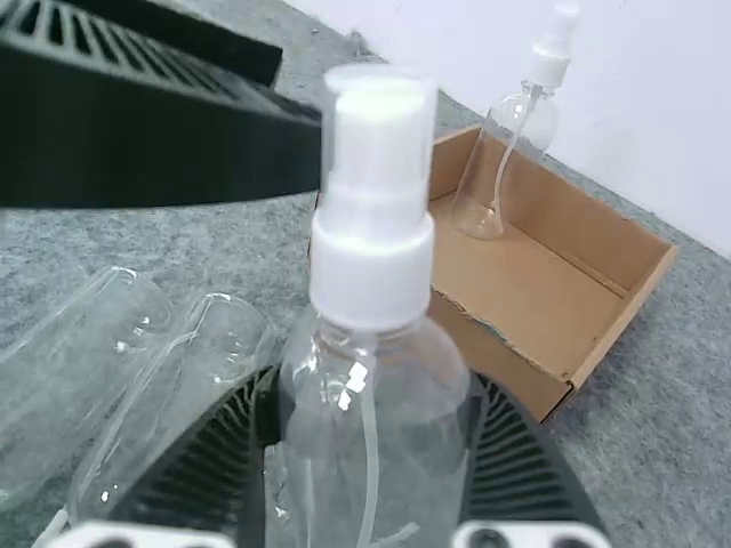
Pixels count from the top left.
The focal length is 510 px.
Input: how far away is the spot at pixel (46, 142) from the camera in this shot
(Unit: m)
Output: 0.063 m
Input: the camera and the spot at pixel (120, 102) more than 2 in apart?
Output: yes
